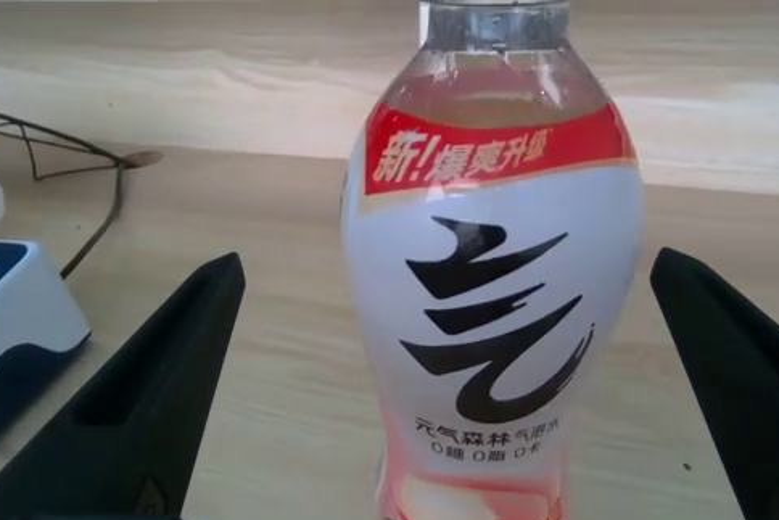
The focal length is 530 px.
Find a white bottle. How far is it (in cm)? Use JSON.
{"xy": [491, 208], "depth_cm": 8.6}
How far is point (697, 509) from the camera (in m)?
0.214
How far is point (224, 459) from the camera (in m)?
0.244
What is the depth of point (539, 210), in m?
0.086
